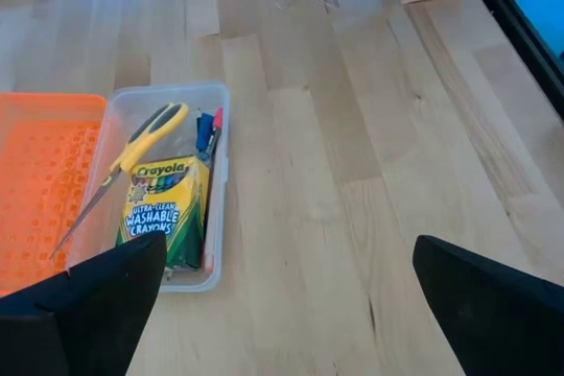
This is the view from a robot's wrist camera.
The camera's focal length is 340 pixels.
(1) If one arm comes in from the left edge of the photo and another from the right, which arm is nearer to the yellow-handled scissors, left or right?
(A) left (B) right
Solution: A
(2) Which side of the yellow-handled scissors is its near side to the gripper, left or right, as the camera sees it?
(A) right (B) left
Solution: A
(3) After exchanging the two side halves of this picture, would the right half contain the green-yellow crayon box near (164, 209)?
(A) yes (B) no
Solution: A
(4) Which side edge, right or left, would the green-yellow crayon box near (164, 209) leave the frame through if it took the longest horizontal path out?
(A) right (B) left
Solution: A
